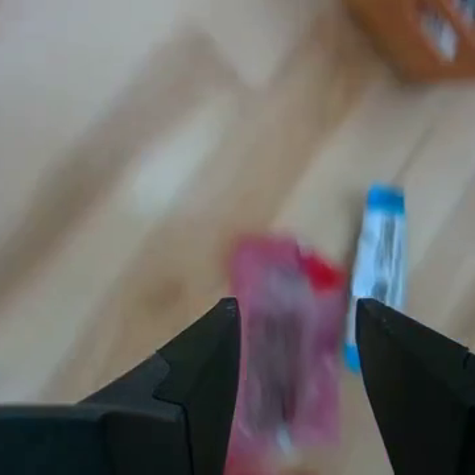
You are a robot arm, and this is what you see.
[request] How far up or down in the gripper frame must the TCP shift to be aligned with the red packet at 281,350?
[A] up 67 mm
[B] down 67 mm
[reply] [B] down 67 mm
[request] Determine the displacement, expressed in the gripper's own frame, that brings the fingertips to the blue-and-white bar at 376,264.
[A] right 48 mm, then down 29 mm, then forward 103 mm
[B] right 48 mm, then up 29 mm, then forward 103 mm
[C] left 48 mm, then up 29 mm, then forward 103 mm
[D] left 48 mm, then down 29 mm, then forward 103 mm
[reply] [A] right 48 mm, then down 29 mm, then forward 103 mm
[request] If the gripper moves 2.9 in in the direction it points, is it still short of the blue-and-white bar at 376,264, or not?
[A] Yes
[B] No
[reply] [A] Yes
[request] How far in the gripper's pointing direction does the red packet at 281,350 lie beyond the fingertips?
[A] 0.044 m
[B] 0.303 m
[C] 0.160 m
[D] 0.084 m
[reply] [D] 0.084 m
